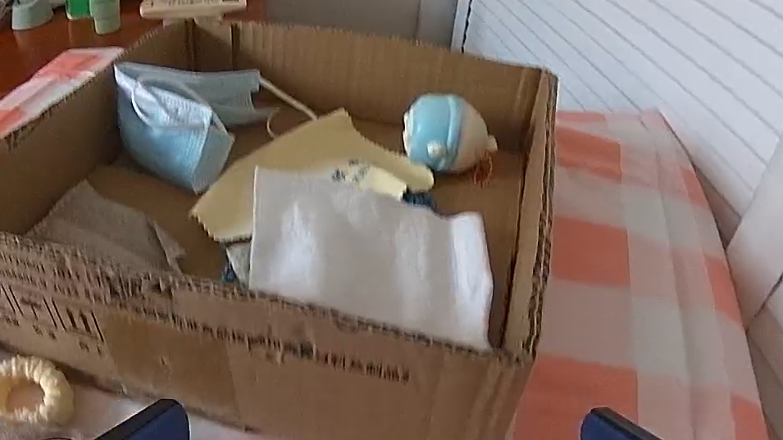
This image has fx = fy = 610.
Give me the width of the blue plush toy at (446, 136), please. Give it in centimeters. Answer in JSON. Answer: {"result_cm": 4.9}
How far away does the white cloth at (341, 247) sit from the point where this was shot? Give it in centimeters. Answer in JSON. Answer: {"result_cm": 26.3}
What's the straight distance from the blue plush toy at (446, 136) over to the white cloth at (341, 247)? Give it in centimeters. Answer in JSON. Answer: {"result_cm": 11.1}
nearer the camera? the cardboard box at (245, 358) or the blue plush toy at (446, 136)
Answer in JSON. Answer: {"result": "cardboard box"}
